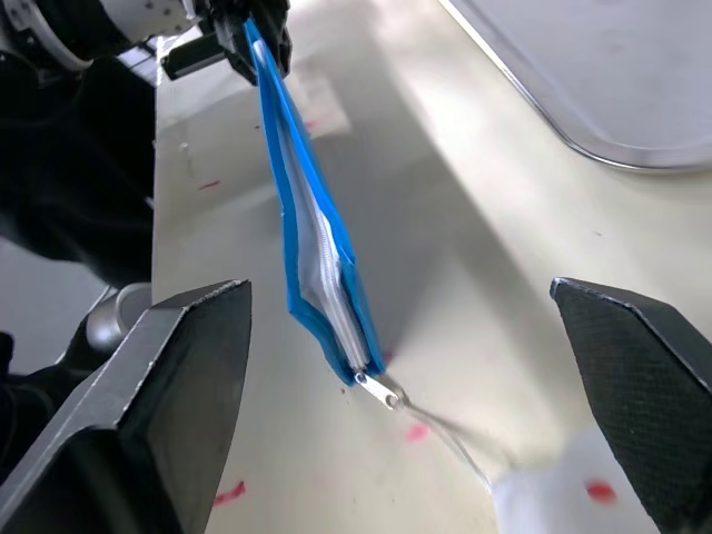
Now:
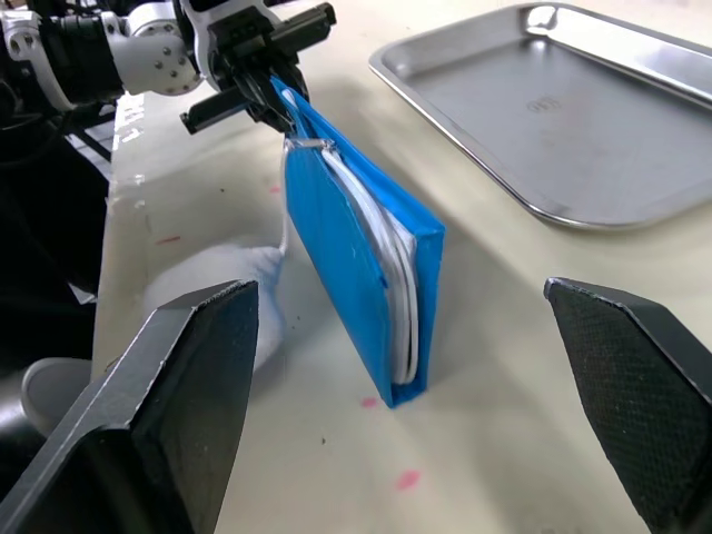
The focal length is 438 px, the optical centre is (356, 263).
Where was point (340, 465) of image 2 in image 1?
[357, 414]
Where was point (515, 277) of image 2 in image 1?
[543, 228]
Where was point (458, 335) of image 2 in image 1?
[476, 292]
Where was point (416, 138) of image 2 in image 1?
[455, 55]
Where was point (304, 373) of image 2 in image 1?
hidden
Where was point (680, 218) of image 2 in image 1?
out of view
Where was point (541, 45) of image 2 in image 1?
out of view
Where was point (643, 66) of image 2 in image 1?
out of view
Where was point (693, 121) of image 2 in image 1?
out of view
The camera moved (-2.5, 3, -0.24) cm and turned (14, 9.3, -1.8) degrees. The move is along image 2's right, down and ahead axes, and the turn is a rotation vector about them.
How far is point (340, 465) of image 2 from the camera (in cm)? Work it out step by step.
Same point in image 1: (357, 414)
Lens distortion: small
Without the rotation = (357, 414) rotated by (-14, -9.3, 1.8) degrees = (273, 550)
Parallax in y = 550 - 465 = 85 px
Pixels from centre = 550 - 263 = 287 px
Depth = (focal length * move down - pixels from centre * move ahead) / parallax = (438 * 3 - 287 * (-0.24)) / 85 = (1314 - (-68.88)) / 85 = 1382.88 / 85 = 16.3 cm
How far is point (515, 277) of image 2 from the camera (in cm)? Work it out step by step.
Same point in image 1: (543, 228)
Lens distortion: small
Without the rotation = (543, 228) rotated by (-14, -9.3, 1.8) degrees = (464, 340)
Parallax in y = 340 - 277 = 63 px
Pixels from centre = 340 - 263 = 77 px
Depth = (focal length * move down - pixels from centre * move ahead) / parallax = (438 * 3 - 77 * (-0.24)) / 63 = (1314 - (-18.48)) / 63 = 1332.48 / 63 = 21.2 cm
